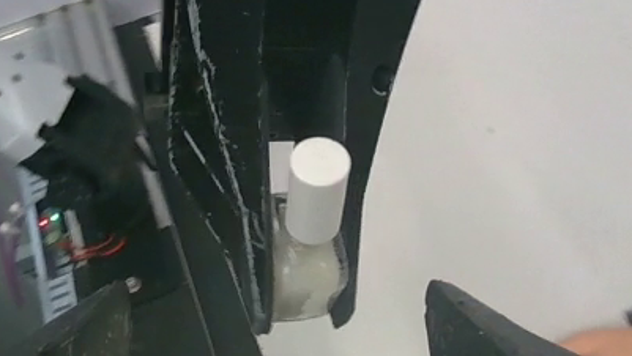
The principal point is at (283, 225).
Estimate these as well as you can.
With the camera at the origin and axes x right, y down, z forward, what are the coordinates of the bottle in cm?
(0.8, 1.2, 18.1)
